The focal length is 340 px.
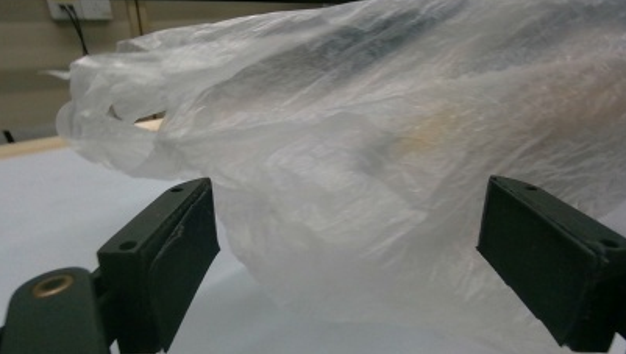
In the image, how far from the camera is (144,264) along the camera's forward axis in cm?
6.5

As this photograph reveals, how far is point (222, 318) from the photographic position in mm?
208

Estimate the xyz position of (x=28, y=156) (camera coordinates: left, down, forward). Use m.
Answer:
(0.268, -0.019, 0.318)

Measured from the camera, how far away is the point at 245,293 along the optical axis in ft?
0.737

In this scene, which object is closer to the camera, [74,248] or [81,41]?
[74,248]

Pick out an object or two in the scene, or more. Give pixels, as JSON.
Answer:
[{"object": "bag", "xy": [391, 142]}]

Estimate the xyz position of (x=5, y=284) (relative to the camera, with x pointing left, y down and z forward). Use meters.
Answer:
(0.191, 0.067, 0.211)

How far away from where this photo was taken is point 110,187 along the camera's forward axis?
295 mm

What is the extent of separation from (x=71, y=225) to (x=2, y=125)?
1255 mm

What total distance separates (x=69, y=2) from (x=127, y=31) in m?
0.185

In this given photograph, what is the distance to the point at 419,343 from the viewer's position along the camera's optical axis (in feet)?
0.680

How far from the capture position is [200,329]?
7.92 inches

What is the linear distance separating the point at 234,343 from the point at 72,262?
0.127 m

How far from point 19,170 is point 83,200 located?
3.07 inches

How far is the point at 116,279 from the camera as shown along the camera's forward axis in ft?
0.212

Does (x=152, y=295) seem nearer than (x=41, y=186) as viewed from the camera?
Yes

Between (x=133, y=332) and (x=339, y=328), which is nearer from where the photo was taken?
(x=133, y=332)

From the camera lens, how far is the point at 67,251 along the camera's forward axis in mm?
236
